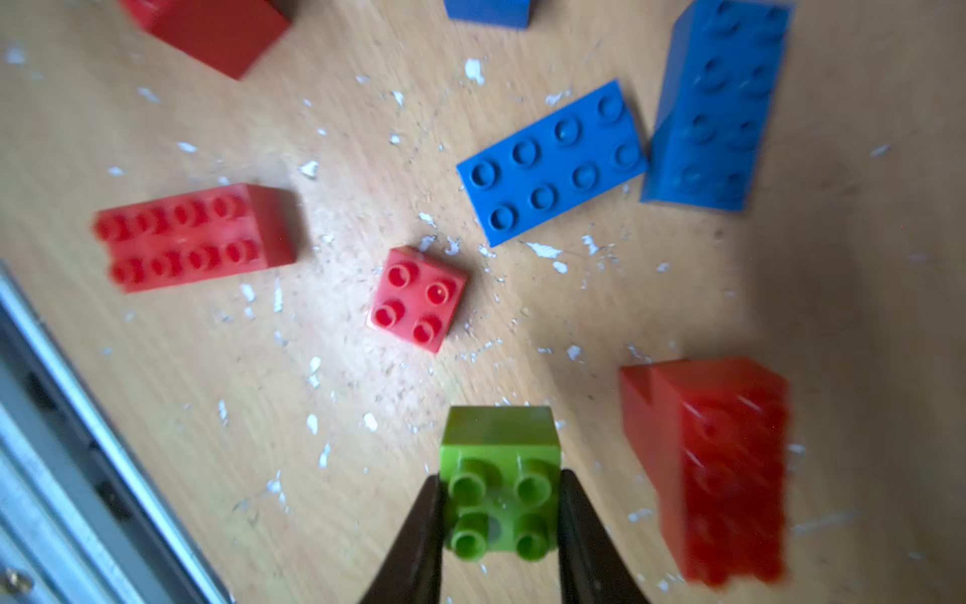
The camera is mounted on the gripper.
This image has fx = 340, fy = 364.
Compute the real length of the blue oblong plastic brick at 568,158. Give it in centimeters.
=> Around 6.2 centimeters, longest side.
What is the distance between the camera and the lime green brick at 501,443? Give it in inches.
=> Its depth is about 3.2 inches.
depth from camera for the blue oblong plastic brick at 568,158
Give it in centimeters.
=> 12.2 centimeters from the camera.
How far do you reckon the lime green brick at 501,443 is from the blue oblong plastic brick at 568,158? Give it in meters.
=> Close to 0.093 meters.
